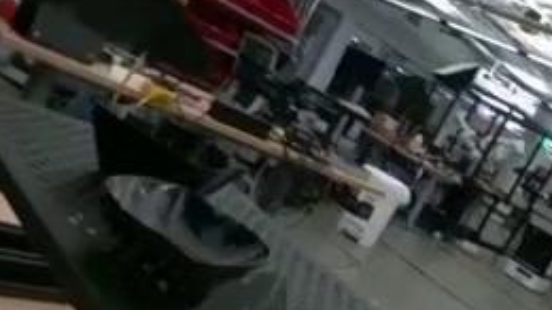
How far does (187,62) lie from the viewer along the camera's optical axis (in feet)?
1.05

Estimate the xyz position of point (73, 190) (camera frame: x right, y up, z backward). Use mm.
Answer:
(-111, -20, -399)

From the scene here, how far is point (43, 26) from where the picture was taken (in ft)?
7.07

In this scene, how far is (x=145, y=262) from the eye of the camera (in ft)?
1.10

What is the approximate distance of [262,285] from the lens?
0.312 ft

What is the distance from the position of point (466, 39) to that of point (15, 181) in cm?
491.8

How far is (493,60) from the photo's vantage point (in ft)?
16.01

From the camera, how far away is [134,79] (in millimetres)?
2399

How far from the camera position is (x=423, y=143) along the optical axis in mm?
4904

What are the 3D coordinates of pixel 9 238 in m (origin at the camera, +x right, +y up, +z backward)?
(-0.229, -0.073, -0.627)

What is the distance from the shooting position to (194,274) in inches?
13.06

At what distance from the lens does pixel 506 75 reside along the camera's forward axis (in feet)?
15.81

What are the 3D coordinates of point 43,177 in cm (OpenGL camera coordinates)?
(-12.6, -1.3, -39.5)

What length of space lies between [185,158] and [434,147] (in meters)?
4.61
